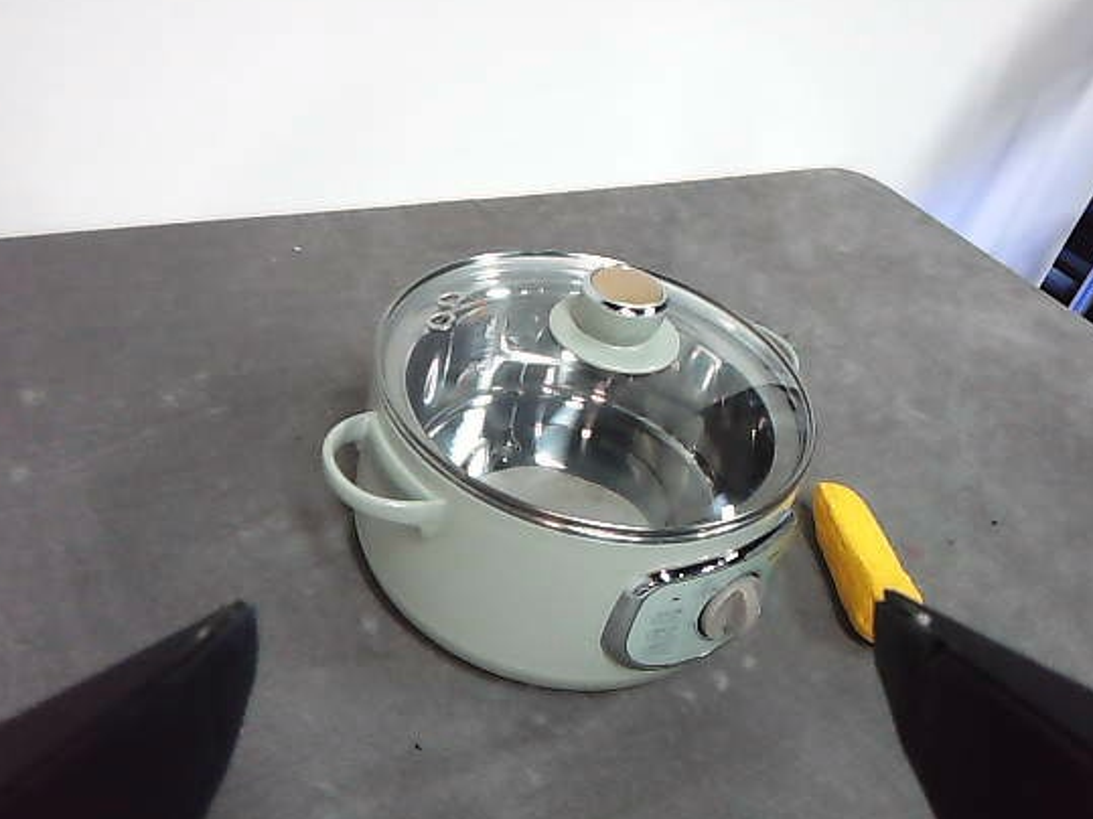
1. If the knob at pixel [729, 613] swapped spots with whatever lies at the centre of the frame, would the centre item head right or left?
right
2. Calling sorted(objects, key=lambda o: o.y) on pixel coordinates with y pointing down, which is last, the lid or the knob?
the knob
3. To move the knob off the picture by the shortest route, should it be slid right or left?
right
